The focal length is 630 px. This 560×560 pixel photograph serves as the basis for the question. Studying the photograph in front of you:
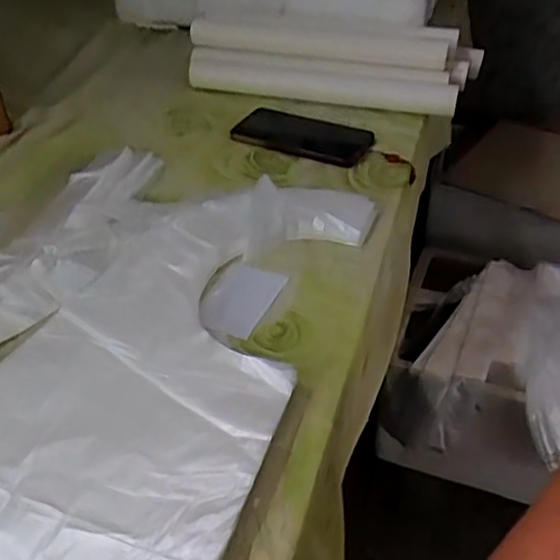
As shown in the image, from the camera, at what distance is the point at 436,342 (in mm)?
1026

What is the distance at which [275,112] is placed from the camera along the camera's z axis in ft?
2.690

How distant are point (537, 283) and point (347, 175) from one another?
542mm

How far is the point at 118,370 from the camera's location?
477 mm

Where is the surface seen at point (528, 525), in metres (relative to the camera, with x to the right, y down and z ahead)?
(0.121, 0.120, 0.302)

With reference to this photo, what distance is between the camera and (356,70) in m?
0.831

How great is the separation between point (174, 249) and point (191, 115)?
32.3 centimetres

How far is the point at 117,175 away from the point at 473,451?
2.351ft

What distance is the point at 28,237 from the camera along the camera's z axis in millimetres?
614

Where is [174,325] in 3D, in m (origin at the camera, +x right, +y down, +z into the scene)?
(-0.086, 0.037, 0.510)

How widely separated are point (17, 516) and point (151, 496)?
0.263 feet

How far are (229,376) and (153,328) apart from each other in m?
0.083

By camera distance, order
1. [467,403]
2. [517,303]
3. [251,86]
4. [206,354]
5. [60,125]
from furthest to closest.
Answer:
1. [517,303]
2. [467,403]
3. [251,86]
4. [60,125]
5. [206,354]

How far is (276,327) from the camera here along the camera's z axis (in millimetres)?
524

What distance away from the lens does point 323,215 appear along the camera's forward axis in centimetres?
61.8

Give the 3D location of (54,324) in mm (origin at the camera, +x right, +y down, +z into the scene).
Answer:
(-182, 36, 512)

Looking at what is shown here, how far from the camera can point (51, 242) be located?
0.600 meters

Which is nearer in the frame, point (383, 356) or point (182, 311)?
point (182, 311)

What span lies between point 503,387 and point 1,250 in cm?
72.4

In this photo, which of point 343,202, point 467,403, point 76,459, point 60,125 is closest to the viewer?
point 76,459

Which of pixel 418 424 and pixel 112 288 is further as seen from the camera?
pixel 418 424

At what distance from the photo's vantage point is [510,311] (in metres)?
1.054

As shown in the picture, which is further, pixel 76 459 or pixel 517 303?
pixel 517 303
